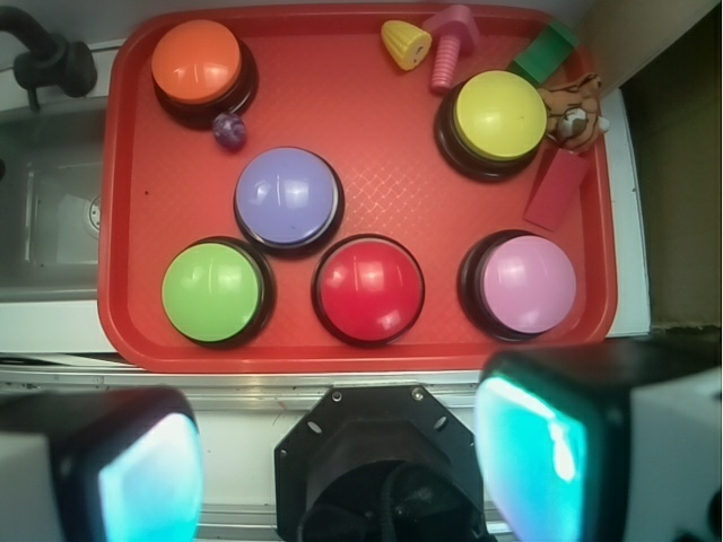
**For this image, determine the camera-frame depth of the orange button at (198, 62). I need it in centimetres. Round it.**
Roughly 27 centimetres

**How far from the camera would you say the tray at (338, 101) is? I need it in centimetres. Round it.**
Roughly 31 centimetres

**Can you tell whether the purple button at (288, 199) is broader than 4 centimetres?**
Yes

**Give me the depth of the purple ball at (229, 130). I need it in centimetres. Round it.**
Roughly 28 centimetres

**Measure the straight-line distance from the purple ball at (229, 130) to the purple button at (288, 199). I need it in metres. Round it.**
Roughly 0.07 metres

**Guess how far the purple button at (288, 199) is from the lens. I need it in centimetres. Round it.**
Roughly 27 centimetres

